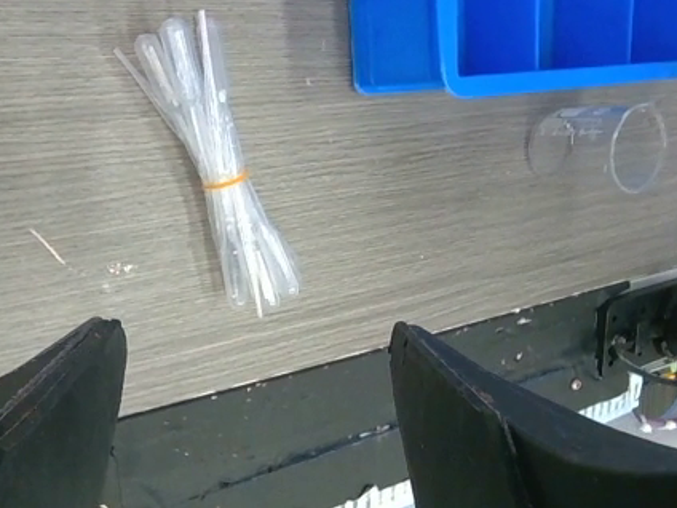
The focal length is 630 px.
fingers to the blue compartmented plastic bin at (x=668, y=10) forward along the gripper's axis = 32.6 cm
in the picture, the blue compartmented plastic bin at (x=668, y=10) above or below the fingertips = above
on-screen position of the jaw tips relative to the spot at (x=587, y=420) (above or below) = above
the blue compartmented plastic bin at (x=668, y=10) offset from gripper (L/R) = right: 28.8 cm
